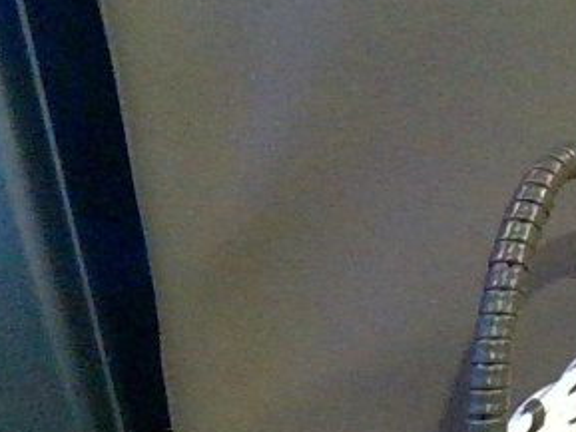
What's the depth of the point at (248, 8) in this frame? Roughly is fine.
29 cm
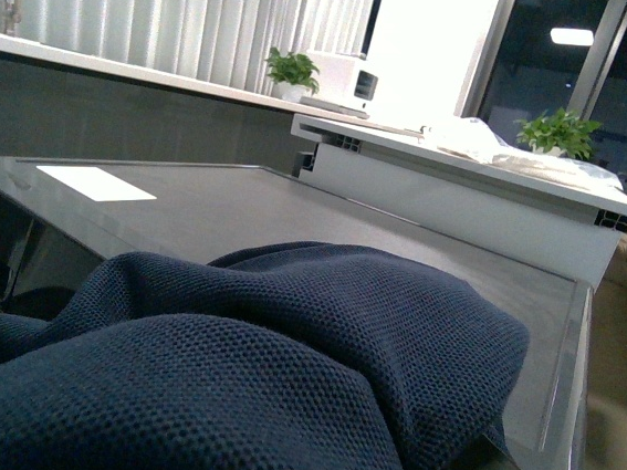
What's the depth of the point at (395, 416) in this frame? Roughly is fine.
6 cm
